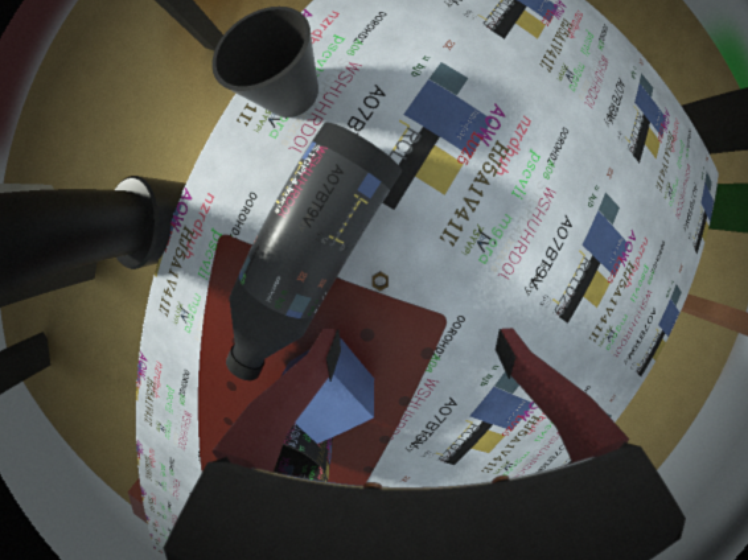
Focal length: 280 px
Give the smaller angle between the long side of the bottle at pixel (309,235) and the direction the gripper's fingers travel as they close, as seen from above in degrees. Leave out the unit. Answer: 58
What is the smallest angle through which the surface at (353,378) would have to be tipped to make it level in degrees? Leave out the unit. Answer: 90
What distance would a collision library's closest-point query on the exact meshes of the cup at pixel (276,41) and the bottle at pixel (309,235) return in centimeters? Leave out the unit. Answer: 3.0
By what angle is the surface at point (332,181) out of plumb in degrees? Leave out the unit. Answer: 87
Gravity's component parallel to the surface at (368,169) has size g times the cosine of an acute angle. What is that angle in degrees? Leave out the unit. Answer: 61
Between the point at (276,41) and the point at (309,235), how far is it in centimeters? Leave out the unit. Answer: 14.9
